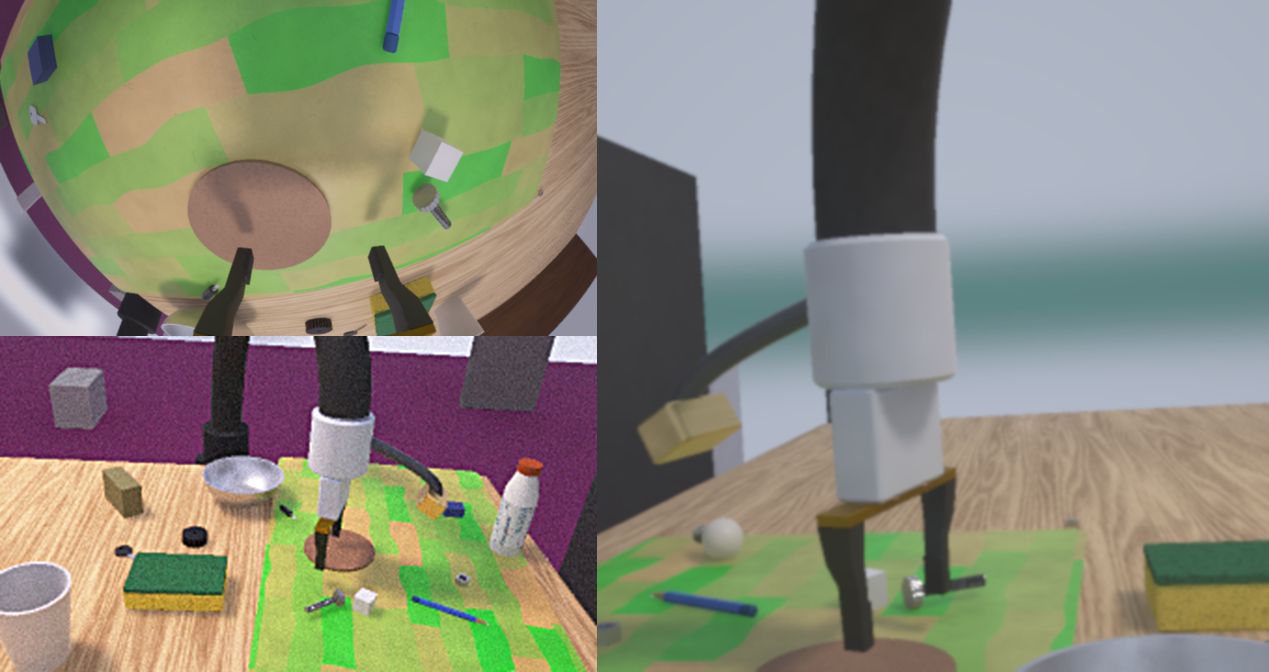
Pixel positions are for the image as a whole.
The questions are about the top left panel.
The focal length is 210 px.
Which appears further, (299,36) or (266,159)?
(266,159)

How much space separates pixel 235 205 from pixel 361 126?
0.088 meters

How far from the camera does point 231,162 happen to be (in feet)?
0.379

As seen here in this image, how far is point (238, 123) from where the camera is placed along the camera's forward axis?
10.7 cm

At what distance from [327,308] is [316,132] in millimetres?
211

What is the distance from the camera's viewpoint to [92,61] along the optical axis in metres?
0.079

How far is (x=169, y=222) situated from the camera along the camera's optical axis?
0.140 meters

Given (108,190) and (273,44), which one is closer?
(273,44)

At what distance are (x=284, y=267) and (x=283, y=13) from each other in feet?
0.560

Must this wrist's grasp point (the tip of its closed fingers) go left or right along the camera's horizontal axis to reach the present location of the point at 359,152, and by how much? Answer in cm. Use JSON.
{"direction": "right", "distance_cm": 2.6}

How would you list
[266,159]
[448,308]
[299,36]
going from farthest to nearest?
[448,308] → [266,159] → [299,36]

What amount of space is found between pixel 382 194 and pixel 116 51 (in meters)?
0.191

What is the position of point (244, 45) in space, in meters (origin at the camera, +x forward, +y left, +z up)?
(0.088, 0.026, 0.058)

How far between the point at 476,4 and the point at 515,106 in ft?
0.281

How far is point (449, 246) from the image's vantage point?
171 mm

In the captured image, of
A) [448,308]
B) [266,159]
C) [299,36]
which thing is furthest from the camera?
[448,308]

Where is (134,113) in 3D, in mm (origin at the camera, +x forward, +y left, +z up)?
(99, 98, 33)

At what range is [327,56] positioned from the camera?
0.304 ft

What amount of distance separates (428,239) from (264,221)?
0.474 ft

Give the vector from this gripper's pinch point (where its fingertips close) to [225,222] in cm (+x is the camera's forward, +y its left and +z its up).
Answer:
(0.6, 5.8, 1.9)

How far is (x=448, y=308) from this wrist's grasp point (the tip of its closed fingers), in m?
0.326

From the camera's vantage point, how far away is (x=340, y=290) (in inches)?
7.56

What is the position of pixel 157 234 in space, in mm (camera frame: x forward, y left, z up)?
(146, 118, -55)

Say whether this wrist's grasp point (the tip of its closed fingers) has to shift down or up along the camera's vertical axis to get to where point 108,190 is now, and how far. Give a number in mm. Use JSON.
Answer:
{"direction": "up", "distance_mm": 37}

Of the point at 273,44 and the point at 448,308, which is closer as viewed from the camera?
the point at 273,44

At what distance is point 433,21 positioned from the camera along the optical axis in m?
0.081

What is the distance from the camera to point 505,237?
186 mm
